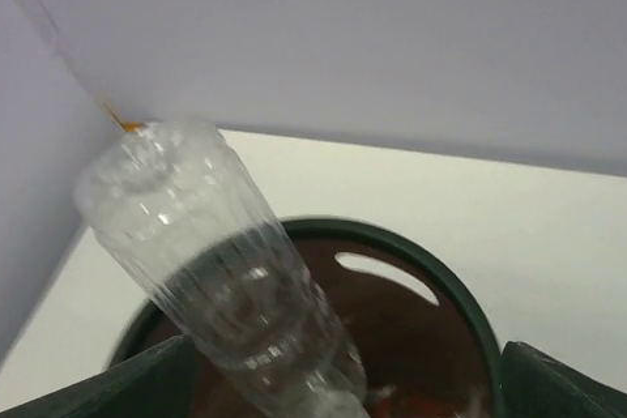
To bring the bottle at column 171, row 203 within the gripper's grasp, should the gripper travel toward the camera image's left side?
yes
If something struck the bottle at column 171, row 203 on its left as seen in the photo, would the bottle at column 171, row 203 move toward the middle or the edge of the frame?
the middle
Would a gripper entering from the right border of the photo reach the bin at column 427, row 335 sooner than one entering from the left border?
yes
